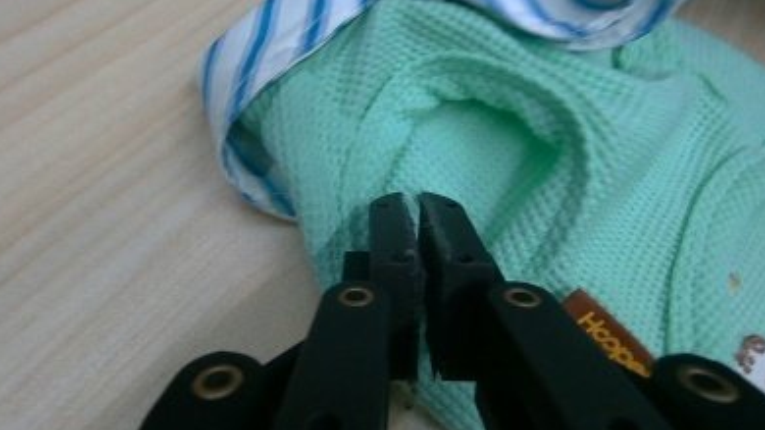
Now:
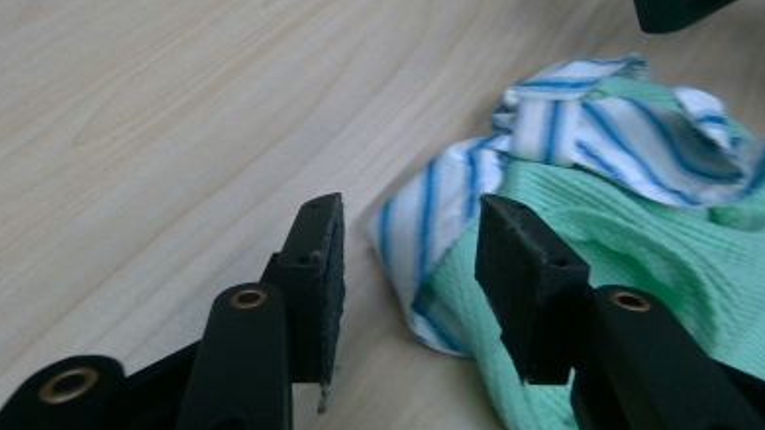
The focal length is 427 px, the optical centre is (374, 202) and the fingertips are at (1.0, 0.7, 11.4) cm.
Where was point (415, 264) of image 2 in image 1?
[231, 99]
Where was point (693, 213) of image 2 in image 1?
[576, 47]
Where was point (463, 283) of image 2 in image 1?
[286, 126]
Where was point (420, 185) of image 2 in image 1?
[256, 17]
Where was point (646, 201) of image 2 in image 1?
[522, 34]
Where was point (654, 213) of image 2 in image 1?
[530, 47]
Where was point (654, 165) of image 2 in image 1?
out of view
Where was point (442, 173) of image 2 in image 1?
[284, 4]
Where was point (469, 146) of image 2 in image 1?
out of view
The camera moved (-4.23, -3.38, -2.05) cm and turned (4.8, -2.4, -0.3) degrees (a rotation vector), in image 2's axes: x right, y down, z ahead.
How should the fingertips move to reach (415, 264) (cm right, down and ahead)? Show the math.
Same point in image 1: (231, 99)
Lens distortion: small
Without the rotation = (231, 99) rotated by (-4.8, 2.4, 0.3) degrees = (253, 137)
Shift in x = 253 - 415 = -162 px
Pixels from centre = 253 - 374 = -121 px
Depth = (focal length · move right - pixels from centre · move ahead) / shift = (427 · (-4.23) - (-121) · (-2.05)) / (-162) = (-1806.21 - 248.05) / (-162) = -2054.26 / (-162) = 12.7 cm
Right of the camera = (x - centre x) · depth / focal length = (415 - 374) · 12.7 / 427 = 1.2 cm
Down from the camera = (y - centre y) · depth / focal length = (264 - 202) · 12.7 / 427 = 1.8 cm
Offset = (right, down, depth) - fingertips = (1.2, 1.8, 12.7) - (1.0, 0.7, 11.4) = (0.2, 1.1, 1.3) cm
Between the fingers? maybe
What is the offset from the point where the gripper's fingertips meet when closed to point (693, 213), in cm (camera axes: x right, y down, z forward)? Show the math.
Same point in image 1: (576, 47)
Lens distortion: small
Without the rotation = (576, 47) rotated by (-4.8, 2.4, 0.3) degrees = (593, 85)
Shift in y = 85 - 213 = -128 px
Pixels from centre = 85 - 202 = -117 px
Depth = (focal length · move down - pixels from centre · move ahead) / shift = (427 · (-3.38) - (-117) · (-2.05)) / (-128) = (-1443.26 - 239.85) / (-128) = -1683.11 / (-128) = 13.1 cm
Right of the camera = (x - centre x) · depth / focal length = (693 - 374) · 13.1 / 427 = 9.8 cm
Down from the camera = (y - centre y) · depth / focal length = (213 - 202) · 13.1 / 427 = 0.3 cm
Offset = (right, down, depth) - fingertips = (9.8, 0.3, 13.1) - (1.0, 0.7, 11.4) = (8.8, -0.4, 1.7) cm
Between the fingers? no
